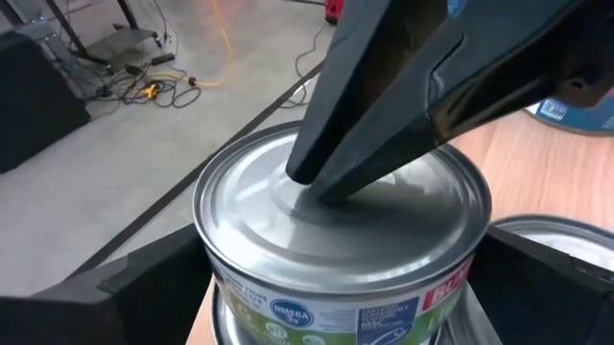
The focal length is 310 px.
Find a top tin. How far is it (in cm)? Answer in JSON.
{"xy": [380, 242], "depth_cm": 7.7}
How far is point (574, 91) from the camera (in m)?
0.085
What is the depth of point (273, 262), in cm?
7.4
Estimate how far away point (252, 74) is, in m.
2.251
